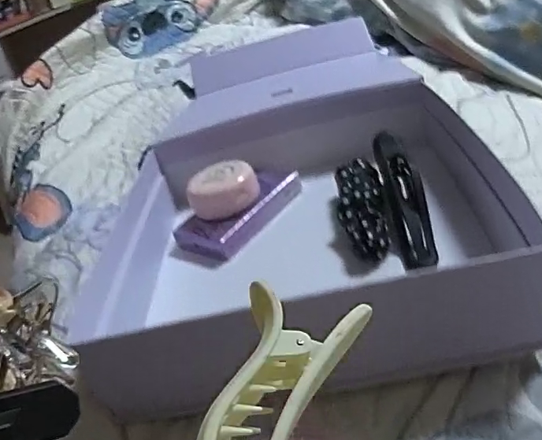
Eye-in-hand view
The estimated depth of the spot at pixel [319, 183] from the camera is 366mm.
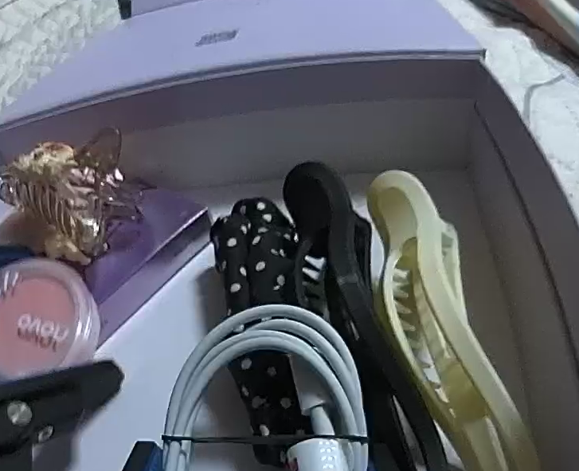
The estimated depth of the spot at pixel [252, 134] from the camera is 201mm.
